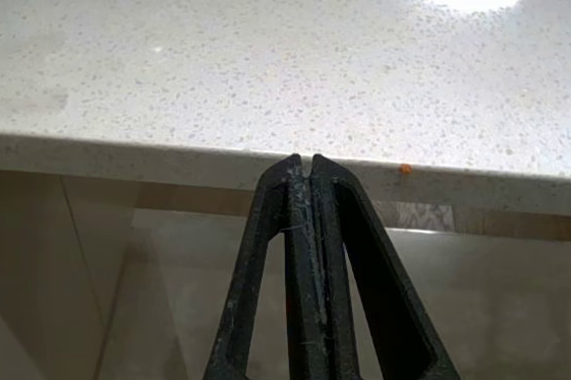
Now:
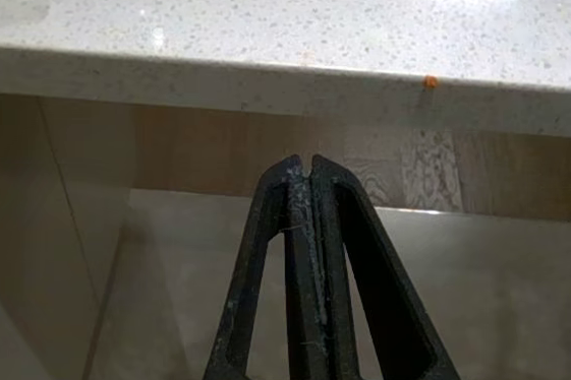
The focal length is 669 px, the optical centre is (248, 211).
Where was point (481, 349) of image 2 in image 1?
[470, 365]
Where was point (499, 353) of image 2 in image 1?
[487, 369]
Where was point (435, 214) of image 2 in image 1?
[427, 234]
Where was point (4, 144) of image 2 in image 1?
[20, 191]
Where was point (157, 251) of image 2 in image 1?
[159, 270]
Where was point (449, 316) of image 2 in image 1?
[439, 333]
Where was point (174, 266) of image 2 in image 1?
[176, 285]
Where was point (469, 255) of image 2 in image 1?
[460, 273]
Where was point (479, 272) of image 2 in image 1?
[469, 290]
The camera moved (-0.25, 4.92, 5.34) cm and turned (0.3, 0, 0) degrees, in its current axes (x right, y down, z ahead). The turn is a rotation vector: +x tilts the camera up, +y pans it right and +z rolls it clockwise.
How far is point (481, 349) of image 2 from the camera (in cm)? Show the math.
Match in image 1: (470, 365)
Lens distortion: small
Corrected for the turn = (470, 365) rotated by (-0.3, 0, 0) degrees = (470, 369)
Shift in y = 369 − 349 = 20 px
Pixels from centre = 369 − 211 = 158 px
Depth = (focal length × move down − pixels from centre × move ahead) / shift = (669 × 4.92 − 158 × 5.34) / 20 = (3291.48 − 843.72) / 20 = 2447.76 / 20 = 122.4 cm
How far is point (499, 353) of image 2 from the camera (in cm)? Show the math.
Match in image 1: (487, 369)
Lens distortion: small
Corrected for the turn = (487, 369) rotated by (-0.3, 0, 0) degrees = (487, 373)
Shift in y = 373 − 353 = 20 px
Pixels from centre = 373 − 211 = 162 px
Depth = (focal length × move down − pixels from centre × move ahead) / shift = (669 × 4.92 − 162 × 5.34) / 20 = (3291.48 − 865.08) / 20 = 2426.4 / 20 = 121.3 cm
